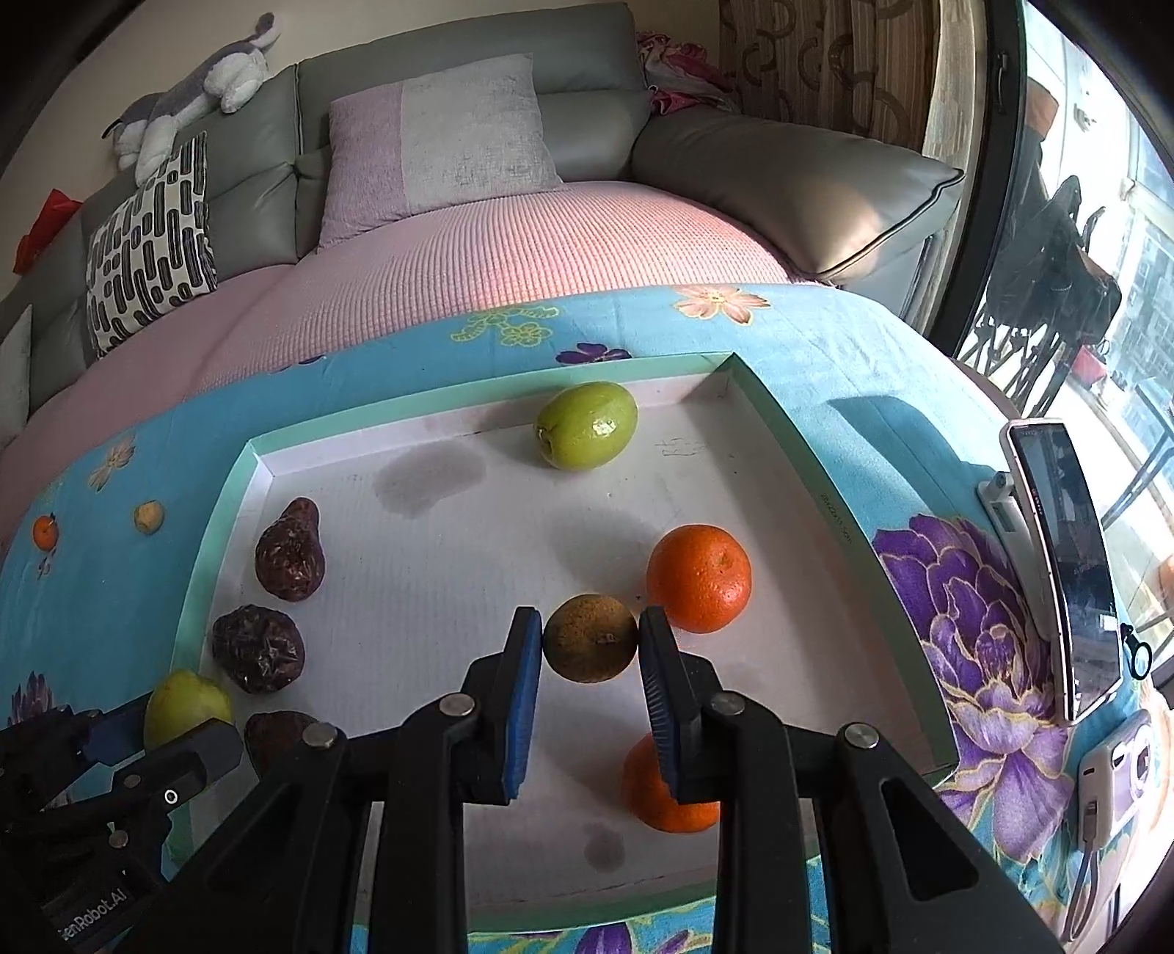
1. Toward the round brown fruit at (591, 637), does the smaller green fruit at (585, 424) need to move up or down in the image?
down
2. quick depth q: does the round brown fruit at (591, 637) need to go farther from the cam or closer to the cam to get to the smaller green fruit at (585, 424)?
farther
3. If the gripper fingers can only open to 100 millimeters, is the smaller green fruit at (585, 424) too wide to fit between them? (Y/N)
N
